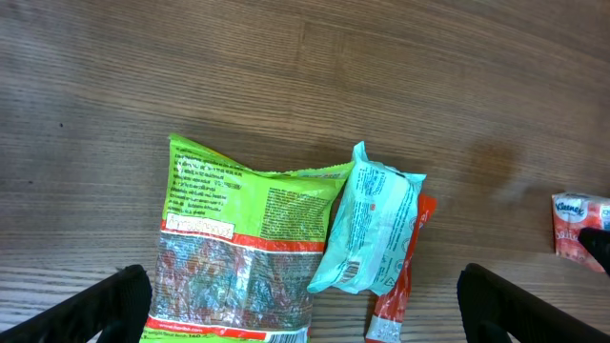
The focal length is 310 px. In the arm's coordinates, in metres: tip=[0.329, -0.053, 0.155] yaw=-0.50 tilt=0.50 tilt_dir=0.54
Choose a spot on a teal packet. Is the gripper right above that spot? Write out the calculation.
Teal packet: at (360, 265)
Going straight down, the gripper lands at: (255, 211)
Gap right in the image ≈ 0.083 m
Gap up in the image ≈ -0.046 m
Image right, in the arm's axes = (cos(yaw), sin(yaw)) = (cos(-0.50), sin(-0.50)) = (0.878, -0.479)
Image up, in the arm's axes = (-sin(yaw), cos(yaw)) = (0.479, 0.878)
Move = gap right × image right + gap up × image up = 0.083 × (0.878, -0.479) + (-0.046) × (0.479, 0.878) = (0.051, -0.080) m
Target = tip + move = (0.329, -0.053) + (0.051, -0.080) = (0.380, -0.133) m
Length of the move = √(0.051² + (-0.080)²) = 0.095 m
Lined up (within 0.02 m)? 0.095 ≥ 0.02, so no
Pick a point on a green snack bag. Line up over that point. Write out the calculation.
Green snack bag: at (244, 223)
Going straight down, the gripper lands at: (255, 211)
Gap right in the image ≈ -0.007 m
Gap up in the image ≈ -0.010 m
Image right, in the arm's axes = (cos(yaw), sin(yaw)) = (cos(-0.50), sin(-0.50)) = (0.878, -0.479)
Image up, in the arm's axes = (-sin(yaw), cos(yaw)) = (0.479, 0.878)
Move = gap right × image right + gap up × image up = -0.007 × (0.878, -0.479) + (-0.010) × (0.479, 0.878) = (-0.011, -0.005) m
Target = tip + move = (0.329, -0.053) + (-0.011, -0.005) = (0.318, -0.058) m
Length of the move = √((-0.011)² + (-0.005)²) = 0.012 m
Lined up to begin with (within 0.02 m)? 0.012 < 0.02, so yes
